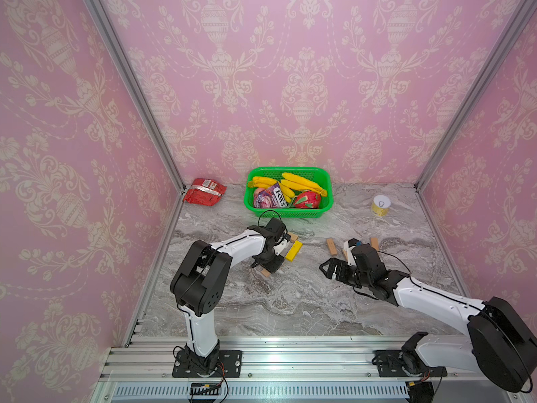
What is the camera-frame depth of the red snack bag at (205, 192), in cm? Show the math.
Edge pixels: (188, 189), (222, 196)
Physical size ≈ 15.9 cm
Apparent size = √((222 − 188)² + (196 − 189)²) = 35 px
Focal length ≈ 250 px
Distance from the camera = focal length × physical size / apparent size = 250 × 15.9 / 35 = 113.6 cm
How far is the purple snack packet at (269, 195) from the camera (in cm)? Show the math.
Edge pixels: (254, 195), (284, 195)
Physical size ≈ 13.0 cm
Apparent size = 284 − 254 = 30 px
Distance from the camera = focal length × physical size / apparent size = 250 × 13.0 / 30 = 108.3 cm
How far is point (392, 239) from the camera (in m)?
1.040
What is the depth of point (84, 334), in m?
0.683
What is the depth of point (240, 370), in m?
0.744
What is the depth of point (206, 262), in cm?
55.4
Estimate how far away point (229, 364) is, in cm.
75.3
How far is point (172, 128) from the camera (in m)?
1.024
